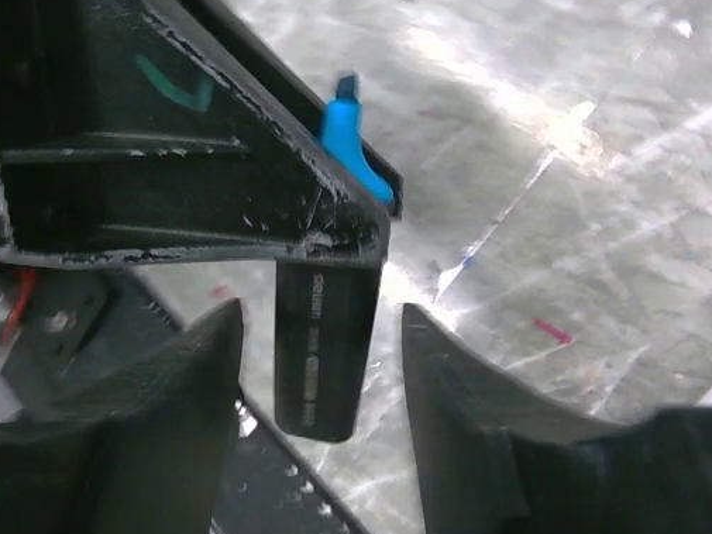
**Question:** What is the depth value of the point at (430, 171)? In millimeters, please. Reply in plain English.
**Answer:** Seen from the camera, the point at (430, 171) lies at a depth of 257 mm.

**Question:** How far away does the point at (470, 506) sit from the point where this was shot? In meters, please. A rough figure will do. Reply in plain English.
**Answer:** The distance from the camera to the point at (470, 506) is 0.07 m.

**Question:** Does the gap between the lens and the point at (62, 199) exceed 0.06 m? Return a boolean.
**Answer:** true

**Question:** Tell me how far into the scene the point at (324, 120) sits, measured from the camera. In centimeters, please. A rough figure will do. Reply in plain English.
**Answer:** Looking through the camera, the point at (324, 120) is about 13 cm away.

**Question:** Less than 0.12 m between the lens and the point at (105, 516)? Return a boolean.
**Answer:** true

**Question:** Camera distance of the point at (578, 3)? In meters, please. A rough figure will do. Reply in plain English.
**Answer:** Along the camera's viewing axis, the point at (578, 3) is 0.23 m out.

